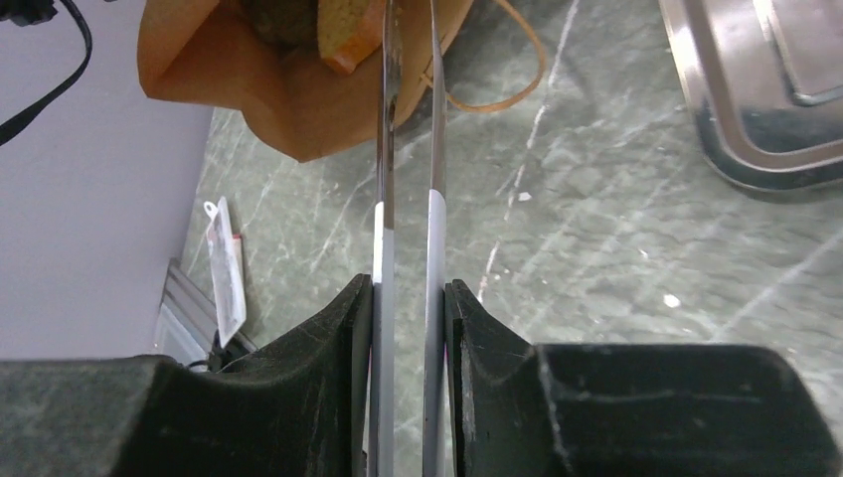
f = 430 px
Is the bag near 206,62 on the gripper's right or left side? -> left
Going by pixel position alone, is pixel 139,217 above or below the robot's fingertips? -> above
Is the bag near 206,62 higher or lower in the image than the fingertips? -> higher
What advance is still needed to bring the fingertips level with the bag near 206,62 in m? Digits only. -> 0.215
